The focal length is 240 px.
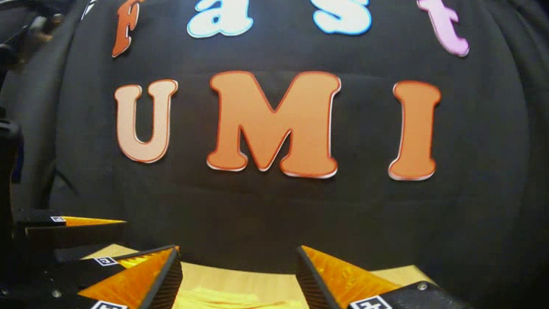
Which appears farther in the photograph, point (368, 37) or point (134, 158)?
point (134, 158)

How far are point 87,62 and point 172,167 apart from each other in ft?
1.98

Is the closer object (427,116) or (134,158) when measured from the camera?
(427,116)

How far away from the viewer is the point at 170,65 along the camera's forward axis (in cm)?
64.9

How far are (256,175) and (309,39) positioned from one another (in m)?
0.47

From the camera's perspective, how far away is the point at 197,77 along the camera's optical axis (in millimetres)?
643

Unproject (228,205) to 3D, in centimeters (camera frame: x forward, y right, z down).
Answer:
(65.9, -12.8, 16.8)

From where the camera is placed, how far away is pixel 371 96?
608 mm

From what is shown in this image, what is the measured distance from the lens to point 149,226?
0.69m

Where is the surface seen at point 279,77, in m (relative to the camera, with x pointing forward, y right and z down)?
(0.625, 0.020, -0.241)

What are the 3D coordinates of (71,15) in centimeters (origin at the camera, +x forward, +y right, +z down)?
(56.3, -84.5, -70.1)

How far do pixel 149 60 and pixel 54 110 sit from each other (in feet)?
1.41

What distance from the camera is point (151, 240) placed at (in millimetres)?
694

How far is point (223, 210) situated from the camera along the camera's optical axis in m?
0.66

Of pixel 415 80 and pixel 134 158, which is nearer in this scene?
pixel 415 80

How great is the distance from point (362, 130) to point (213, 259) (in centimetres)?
63.0

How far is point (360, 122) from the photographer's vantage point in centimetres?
61.4

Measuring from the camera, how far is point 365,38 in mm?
602

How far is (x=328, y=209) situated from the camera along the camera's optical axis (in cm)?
63.9

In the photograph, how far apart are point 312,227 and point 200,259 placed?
1.248 ft

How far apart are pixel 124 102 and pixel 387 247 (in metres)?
1.01
